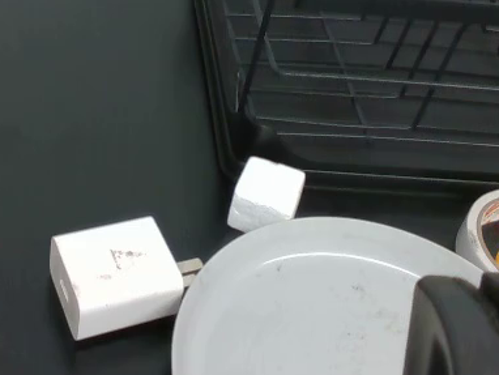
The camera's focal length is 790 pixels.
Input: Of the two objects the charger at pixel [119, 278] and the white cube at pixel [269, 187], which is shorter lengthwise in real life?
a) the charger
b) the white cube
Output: b
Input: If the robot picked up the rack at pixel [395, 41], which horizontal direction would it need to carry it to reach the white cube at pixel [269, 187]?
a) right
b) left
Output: b
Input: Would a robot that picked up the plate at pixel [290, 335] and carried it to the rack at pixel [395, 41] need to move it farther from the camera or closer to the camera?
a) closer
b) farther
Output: b
